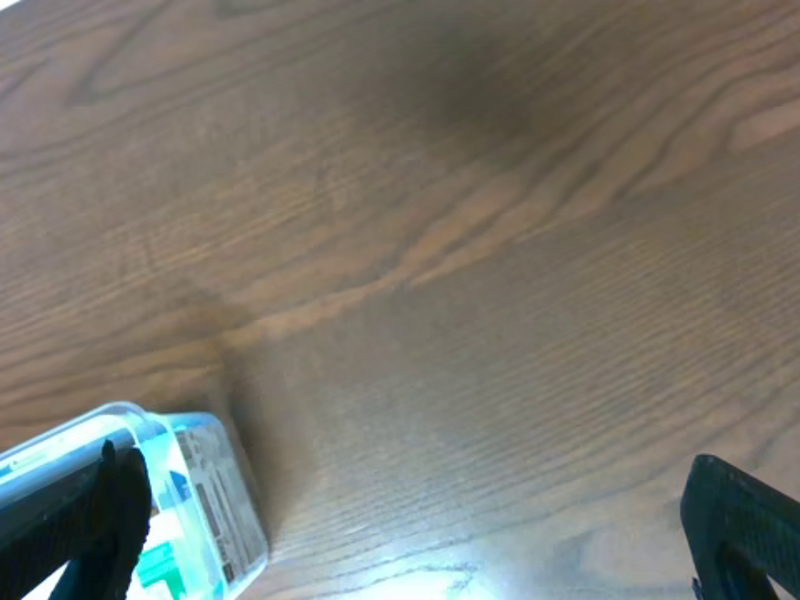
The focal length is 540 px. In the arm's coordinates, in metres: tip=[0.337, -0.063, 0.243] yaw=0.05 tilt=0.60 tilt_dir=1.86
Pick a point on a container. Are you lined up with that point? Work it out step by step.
Container: pixel (204, 559)
Where the gripper would land if lowered straight down: (480, 415)
Offset right in the picture: about -0.144 m
Offset up in the picture: about -0.075 m
Picture right, in the arm's axes = (cos(yaw), sin(yaw)) = (cos(0.05), sin(0.05)) = (0.999, 0.050)
Picture up, in the arm's axes = (-sin(yaw), cos(yaw)) = (-0.050, 0.999)
Move = offset right * picture right + offset up * picture up = -0.144 * (0.999, 0.050) + (-0.075) * (-0.050, 0.999) = (-0.140, -0.082) m
Target = tip + move = (0.337, -0.063) + (-0.140, -0.082) = (0.197, -0.145) m
Length of the move = sqrt((-0.140)^2 + (-0.082)^2) = 0.162 m
Lined up (within 0.02 m)? 0.162 >= 0.02, so no
